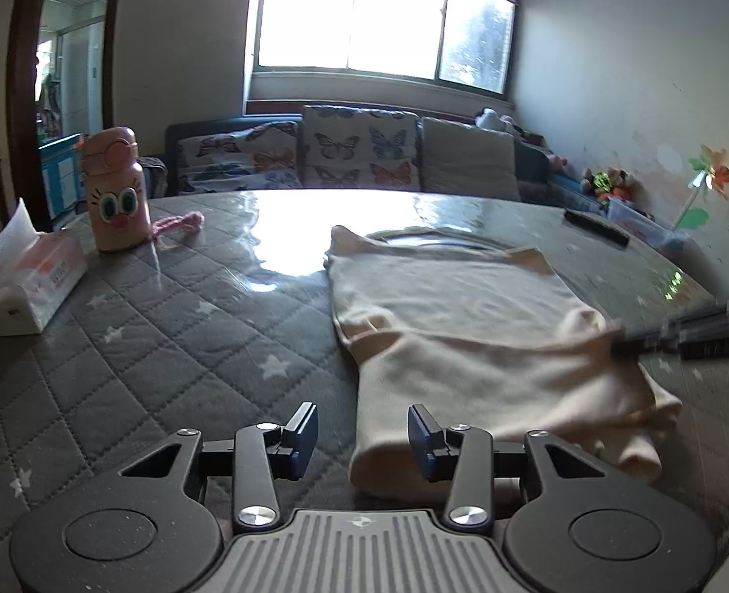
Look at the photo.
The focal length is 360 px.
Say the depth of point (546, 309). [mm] 350 millimeters.
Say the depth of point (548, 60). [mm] 2079 millimeters.
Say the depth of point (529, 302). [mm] 359 millimeters.
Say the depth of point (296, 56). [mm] 2232 millimeters.
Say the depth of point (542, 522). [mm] 51 millimeters.
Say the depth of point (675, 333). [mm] 214 millimeters.
